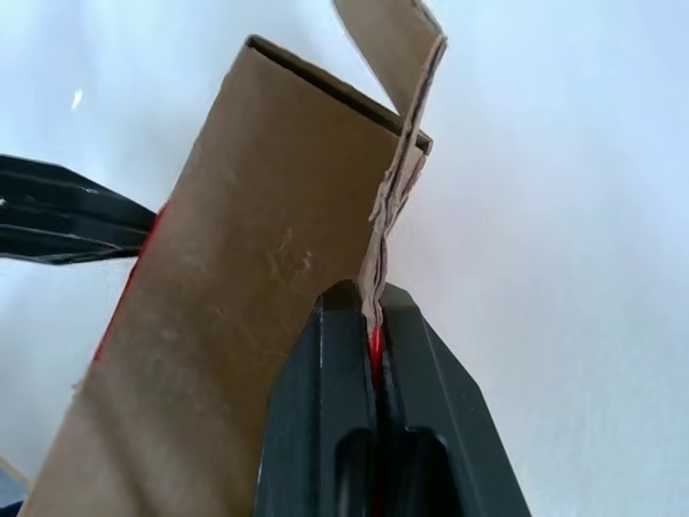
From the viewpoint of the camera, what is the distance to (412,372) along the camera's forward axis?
63 mm

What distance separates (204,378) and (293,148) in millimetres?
66

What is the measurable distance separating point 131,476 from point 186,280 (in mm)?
52

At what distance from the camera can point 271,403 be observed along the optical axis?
0.203 ft

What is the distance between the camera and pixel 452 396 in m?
0.062

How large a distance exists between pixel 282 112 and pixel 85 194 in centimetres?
7.4

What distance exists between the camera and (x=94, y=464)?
4.36 inches

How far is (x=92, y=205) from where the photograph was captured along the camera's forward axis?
0.138 meters

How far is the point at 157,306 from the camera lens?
117mm

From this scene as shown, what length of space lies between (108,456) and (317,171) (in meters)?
0.093

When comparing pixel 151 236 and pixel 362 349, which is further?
pixel 151 236

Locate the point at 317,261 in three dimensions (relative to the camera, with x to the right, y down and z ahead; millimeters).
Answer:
(-5, 1, 110)

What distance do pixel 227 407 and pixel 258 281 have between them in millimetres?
33

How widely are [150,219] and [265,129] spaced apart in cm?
5.7

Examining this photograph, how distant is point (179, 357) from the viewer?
0.114m

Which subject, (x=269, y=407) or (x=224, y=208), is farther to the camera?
(x=224, y=208)

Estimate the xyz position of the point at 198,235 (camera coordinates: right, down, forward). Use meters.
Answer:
(-0.039, -0.006, 0.118)

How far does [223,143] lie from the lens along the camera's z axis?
119 mm

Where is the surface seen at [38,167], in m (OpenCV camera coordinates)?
(-0.096, -0.029, 0.135)

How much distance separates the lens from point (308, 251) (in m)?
0.111

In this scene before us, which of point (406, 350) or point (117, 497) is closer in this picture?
point (406, 350)
